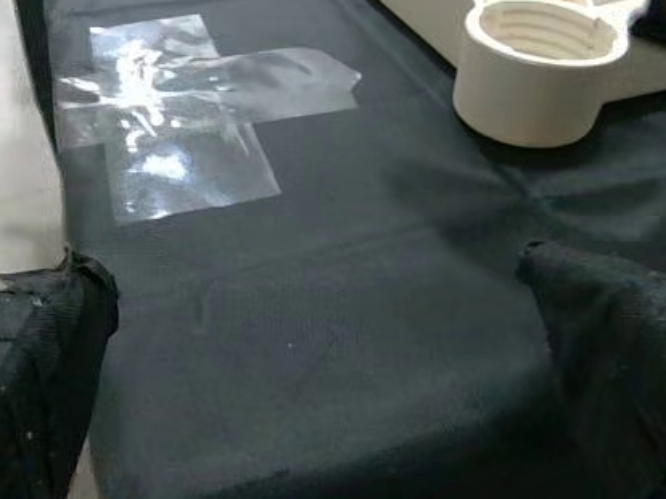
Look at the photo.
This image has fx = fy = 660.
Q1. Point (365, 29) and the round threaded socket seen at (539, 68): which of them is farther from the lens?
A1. Point (365, 29)

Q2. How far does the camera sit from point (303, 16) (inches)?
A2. 14.0 in

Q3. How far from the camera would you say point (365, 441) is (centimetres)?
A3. 17.9 cm

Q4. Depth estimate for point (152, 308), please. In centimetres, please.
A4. 20.8 cm

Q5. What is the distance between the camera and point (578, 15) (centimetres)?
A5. 25.9 cm

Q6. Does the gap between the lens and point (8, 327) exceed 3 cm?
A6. Yes

